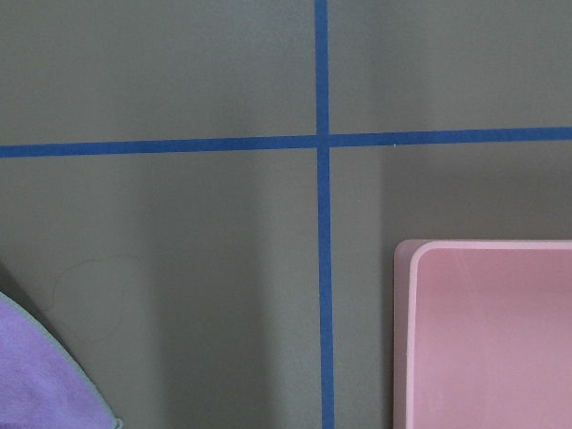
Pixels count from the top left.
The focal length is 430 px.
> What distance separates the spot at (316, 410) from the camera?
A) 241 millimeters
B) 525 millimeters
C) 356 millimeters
C
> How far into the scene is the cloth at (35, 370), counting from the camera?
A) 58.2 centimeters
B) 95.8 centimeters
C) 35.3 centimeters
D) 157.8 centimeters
C
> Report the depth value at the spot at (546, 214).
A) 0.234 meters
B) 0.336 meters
B
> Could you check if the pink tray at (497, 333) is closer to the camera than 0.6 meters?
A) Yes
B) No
A
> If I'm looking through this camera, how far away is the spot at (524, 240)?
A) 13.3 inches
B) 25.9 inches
A
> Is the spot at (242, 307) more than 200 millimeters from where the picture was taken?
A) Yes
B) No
A
